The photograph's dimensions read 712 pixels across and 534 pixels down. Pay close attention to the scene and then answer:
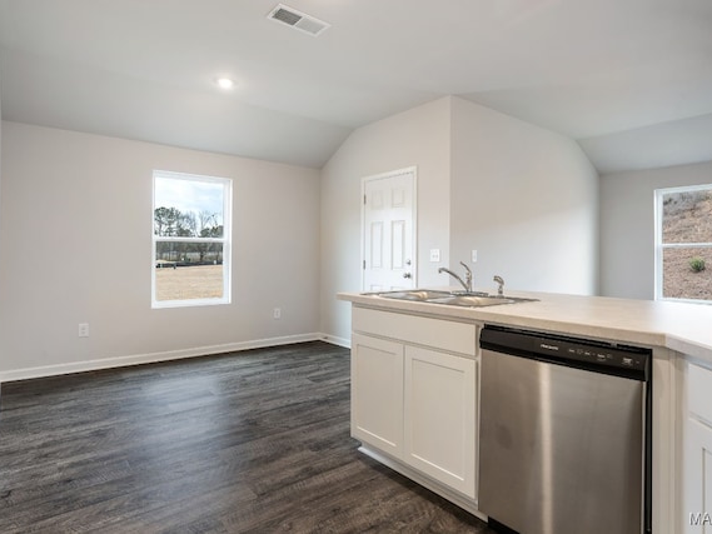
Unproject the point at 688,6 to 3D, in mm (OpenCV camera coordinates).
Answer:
(2052, -1603, 2535)

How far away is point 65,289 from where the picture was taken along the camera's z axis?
165 inches

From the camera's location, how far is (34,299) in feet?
13.3

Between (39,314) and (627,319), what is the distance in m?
4.74

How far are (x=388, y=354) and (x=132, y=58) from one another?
3076 mm

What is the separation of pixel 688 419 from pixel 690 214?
5.41 meters

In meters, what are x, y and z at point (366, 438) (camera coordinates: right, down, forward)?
(0.06, 0.96, 2.35)

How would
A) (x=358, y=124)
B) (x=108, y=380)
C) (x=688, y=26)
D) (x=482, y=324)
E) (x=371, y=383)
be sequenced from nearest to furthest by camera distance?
(x=482, y=324)
(x=371, y=383)
(x=688, y=26)
(x=108, y=380)
(x=358, y=124)

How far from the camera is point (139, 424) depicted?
9.62 feet

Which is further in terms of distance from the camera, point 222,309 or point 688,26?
point 222,309

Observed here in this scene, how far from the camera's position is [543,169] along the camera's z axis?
4.90 metres

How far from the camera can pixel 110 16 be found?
279 centimetres

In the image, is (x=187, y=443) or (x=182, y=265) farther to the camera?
(x=182, y=265)

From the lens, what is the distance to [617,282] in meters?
5.78

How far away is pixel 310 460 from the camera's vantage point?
2.39 m

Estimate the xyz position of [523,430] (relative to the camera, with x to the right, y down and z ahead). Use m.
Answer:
(0.64, 0.63, 1.60)

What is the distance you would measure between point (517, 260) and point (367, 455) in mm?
2951

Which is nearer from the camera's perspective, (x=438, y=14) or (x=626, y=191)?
(x=438, y=14)

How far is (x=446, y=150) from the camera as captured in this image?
3.98 metres

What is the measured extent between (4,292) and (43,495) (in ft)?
8.71

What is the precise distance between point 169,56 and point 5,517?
308 centimetres

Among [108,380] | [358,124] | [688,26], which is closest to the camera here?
[688,26]

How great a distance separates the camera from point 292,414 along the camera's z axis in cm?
310
